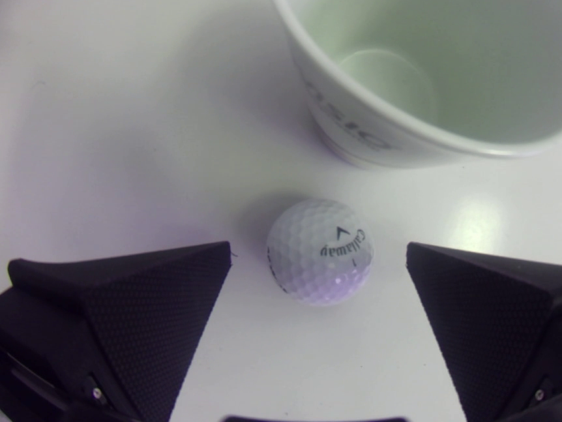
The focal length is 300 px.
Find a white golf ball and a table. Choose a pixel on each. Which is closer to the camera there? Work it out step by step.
White golf ball: at (316, 244), depth ≈ 9.7 cm
Table: at (79, 115), depth ≈ 14.2 cm
Depths: 9.7 < 14.2
Closer to the camera: white golf ball
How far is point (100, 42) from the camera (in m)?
0.15
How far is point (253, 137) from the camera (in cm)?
14.3
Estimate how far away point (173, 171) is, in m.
0.14
